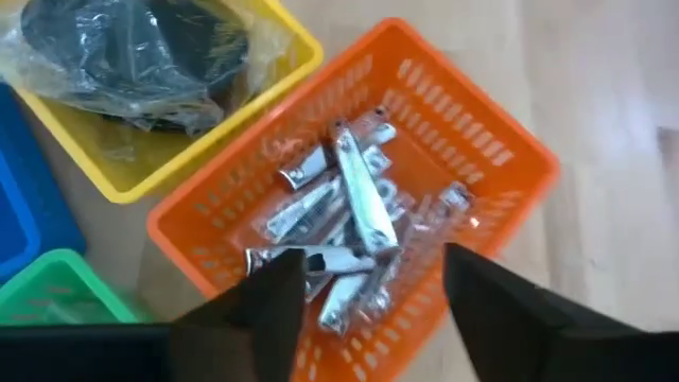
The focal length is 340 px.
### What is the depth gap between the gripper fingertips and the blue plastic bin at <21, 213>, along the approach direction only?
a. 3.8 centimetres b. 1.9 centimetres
b

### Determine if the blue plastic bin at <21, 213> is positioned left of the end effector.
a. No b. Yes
b

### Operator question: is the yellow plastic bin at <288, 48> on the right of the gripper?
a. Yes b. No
b

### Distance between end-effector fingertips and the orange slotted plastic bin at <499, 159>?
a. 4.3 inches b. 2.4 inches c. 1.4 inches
a

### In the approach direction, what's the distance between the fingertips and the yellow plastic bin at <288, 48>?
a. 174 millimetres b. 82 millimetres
b

